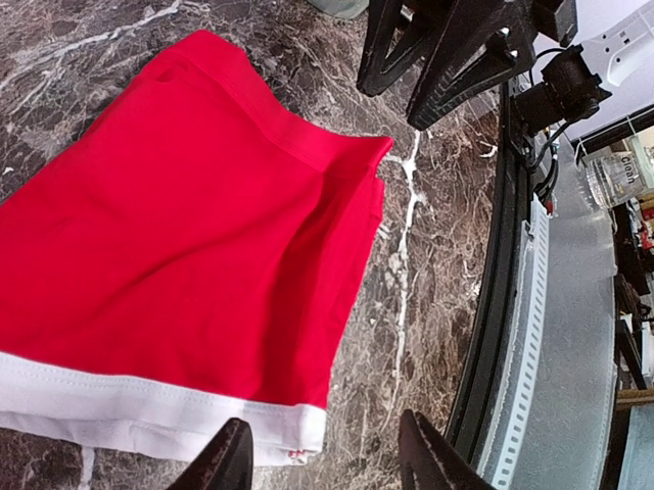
Operator: Depth to point <390, 354>, please. Answer in a sentence.
Robot: I'd say 212mm.
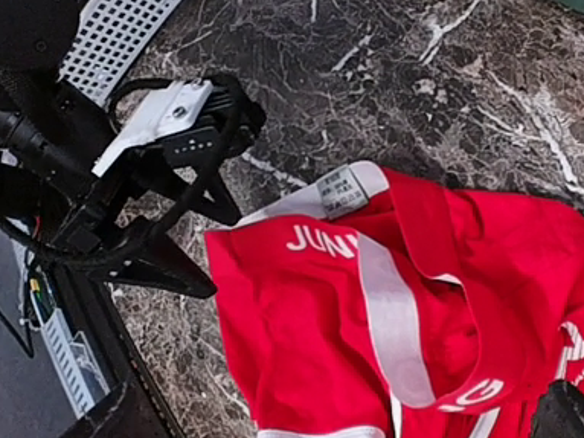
Operator: Depth to point <64, 2>, please. Answer in a sentence.
Robot: I'd say 211mm.
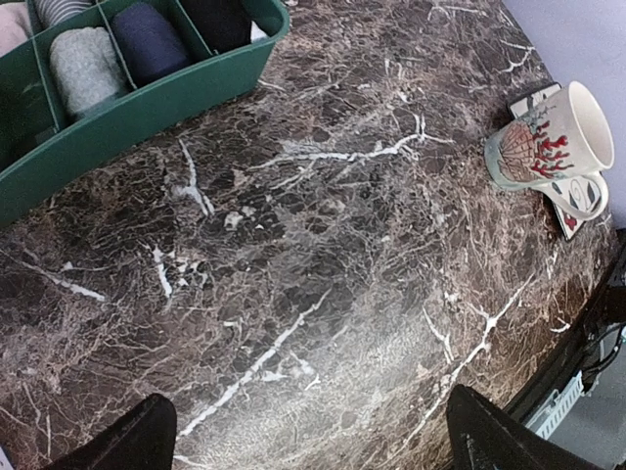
Operator: Depth to point <206, 50>, please. Answer in a sentence.
Robot: I'd say 212mm.
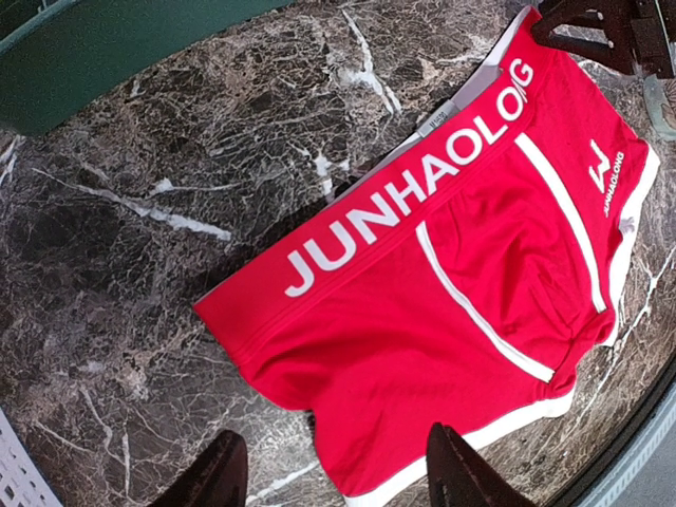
Operator: Depth to point <225, 235>, please. Answer in a sentence.
Robot: I'd say 168mm.
